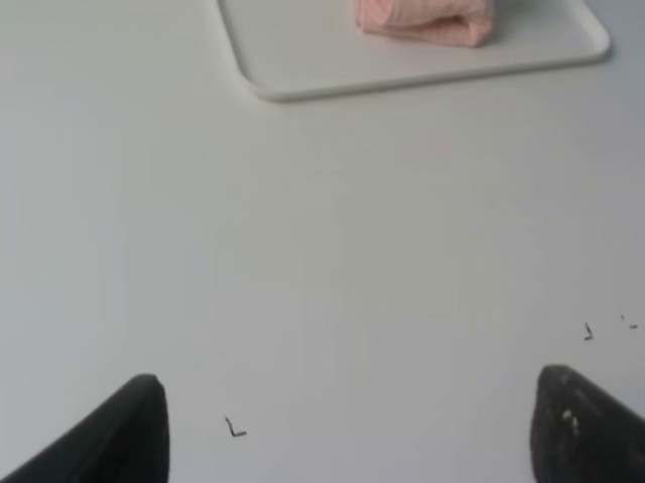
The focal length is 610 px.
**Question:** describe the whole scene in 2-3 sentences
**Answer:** A pale, mostly bare tabletop has a white tray at the top edge with a folded pink cloth on it, both partly cut off. Two dark gripper fingers show at the bottom corners, and there are a few small black corner marks on the table.

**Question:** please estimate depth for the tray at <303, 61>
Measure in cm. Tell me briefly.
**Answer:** Measured from the camera, the tray at <303, 61> is 56.4 cm away.

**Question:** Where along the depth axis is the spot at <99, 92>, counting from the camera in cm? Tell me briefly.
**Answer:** The spot at <99, 92> is at a depth of 50.6 cm.

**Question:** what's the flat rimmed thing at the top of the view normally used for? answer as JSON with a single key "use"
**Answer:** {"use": "holding or carrying items"}

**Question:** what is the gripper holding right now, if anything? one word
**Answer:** nothing

